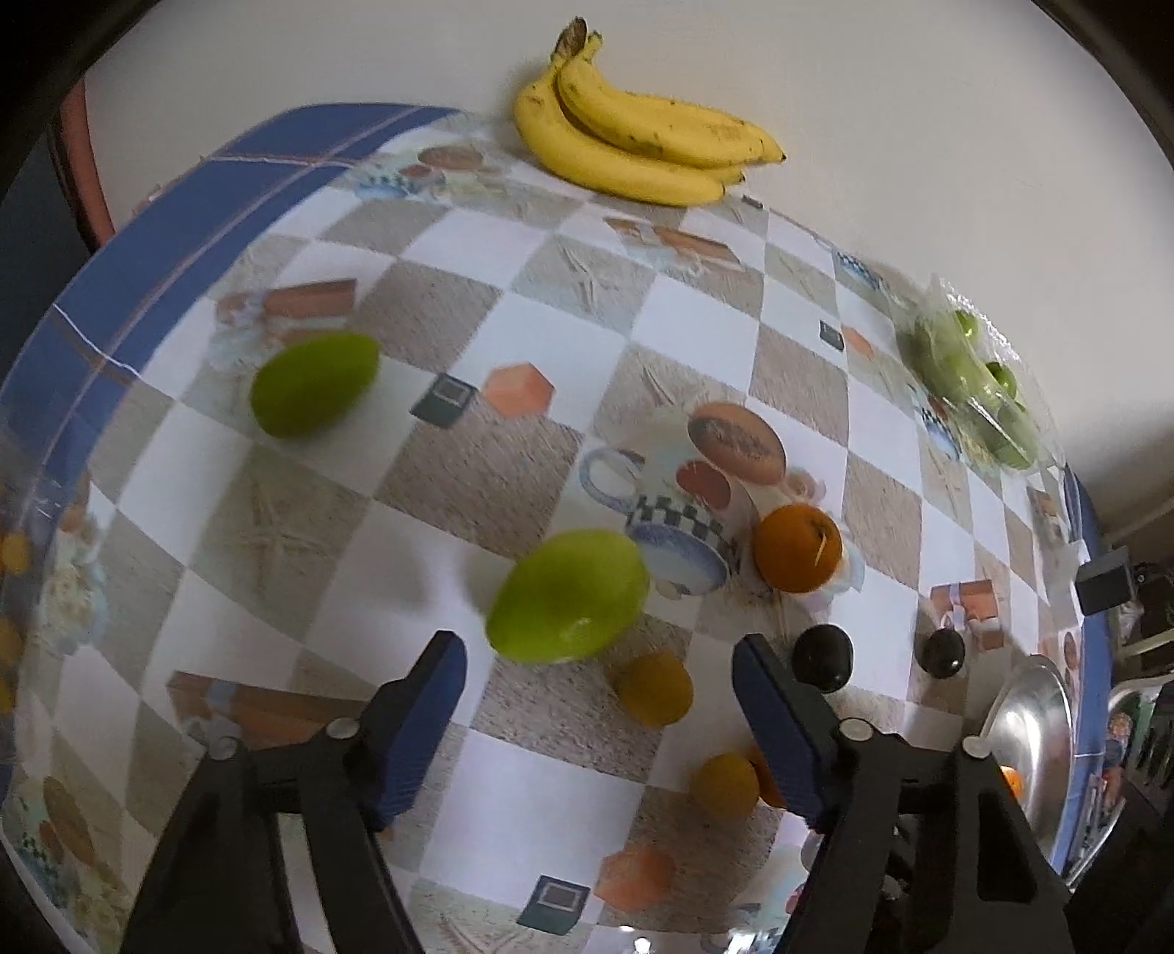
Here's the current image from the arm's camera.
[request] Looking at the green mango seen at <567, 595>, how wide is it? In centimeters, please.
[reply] 4
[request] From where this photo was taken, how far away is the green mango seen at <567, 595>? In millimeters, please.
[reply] 128
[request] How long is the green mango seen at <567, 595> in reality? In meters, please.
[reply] 0.05
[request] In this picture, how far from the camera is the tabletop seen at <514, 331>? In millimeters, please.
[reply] 198
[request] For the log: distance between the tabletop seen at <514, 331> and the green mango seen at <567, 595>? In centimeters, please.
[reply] 13
